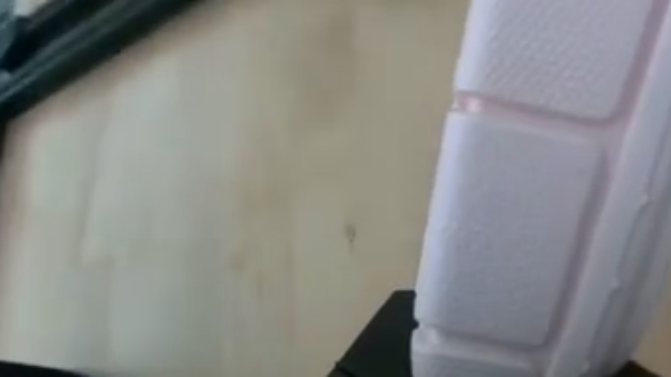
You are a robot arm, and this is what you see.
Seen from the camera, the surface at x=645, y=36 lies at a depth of 60 mm.
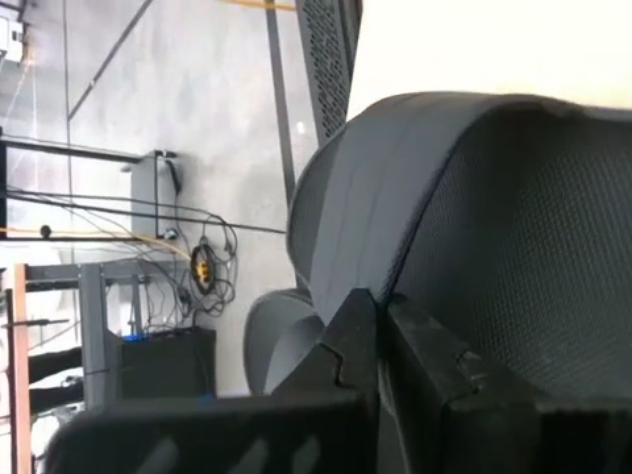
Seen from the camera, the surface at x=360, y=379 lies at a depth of 63 mm.
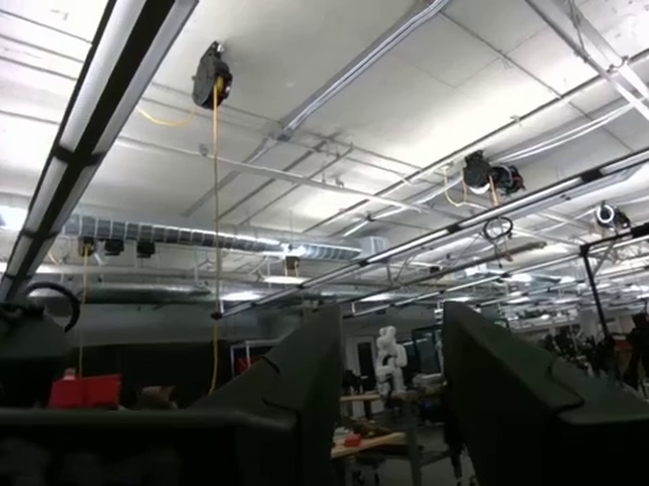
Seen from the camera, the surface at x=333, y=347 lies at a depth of 82 mm.
